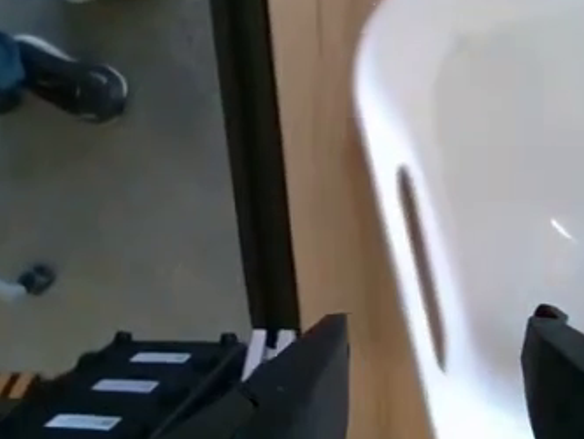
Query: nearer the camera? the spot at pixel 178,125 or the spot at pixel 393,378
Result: The spot at pixel 393,378.
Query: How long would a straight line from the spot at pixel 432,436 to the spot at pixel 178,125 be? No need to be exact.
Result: 99 cm.
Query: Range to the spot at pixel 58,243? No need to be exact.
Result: 128 cm.
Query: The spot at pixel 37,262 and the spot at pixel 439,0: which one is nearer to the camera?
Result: The spot at pixel 439,0.
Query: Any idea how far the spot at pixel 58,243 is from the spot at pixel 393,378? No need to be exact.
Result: 117 cm.
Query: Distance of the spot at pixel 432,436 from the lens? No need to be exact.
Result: 21 cm.
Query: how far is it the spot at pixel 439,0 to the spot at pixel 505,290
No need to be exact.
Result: 11 cm.
